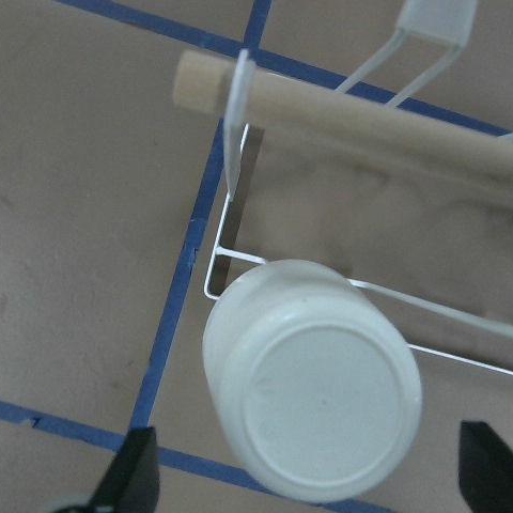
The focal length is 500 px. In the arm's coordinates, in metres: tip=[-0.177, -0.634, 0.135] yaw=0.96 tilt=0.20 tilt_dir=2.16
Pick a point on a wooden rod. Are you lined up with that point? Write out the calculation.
Wooden rod: at (400, 139)
Going straight down, the gripper lands at: (304, 435)
Gap right in the picture ≈ 0.019 m
Gap up in the picture ≈ 0.081 m
Picture right, in the arm's axes = (cos(yaw), sin(yaw)) = (cos(0.96), sin(0.96)) = (0.574, 0.819)
Picture up, in the arm's axes = (-sin(yaw), cos(yaw)) = (-0.819, 0.574)
Move = gap right · picture right + gap up · picture up = 0.019 · (0.574, 0.819) + 0.081 · (-0.819, 0.574) = (-0.055, 0.062) m
Target = tip + move = (-0.177, -0.634) + (-0.055, 0.062) = (-0.232, -0.572) m
Distance to move = √((-0.055)² + 0.062²) = 0.083 m
Lined up (within 0.02 m)? 0.083 ≥ 0.02, so no
